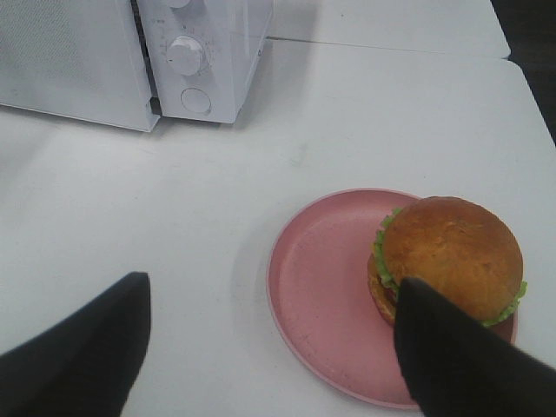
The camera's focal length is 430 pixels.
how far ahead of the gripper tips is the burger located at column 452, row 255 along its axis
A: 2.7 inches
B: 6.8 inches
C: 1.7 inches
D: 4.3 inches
B: 6.8 inches
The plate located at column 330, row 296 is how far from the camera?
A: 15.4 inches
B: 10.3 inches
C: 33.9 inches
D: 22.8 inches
A: 15.4 inches
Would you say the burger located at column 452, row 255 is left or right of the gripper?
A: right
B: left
A: right
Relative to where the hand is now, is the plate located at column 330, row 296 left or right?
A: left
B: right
B: right
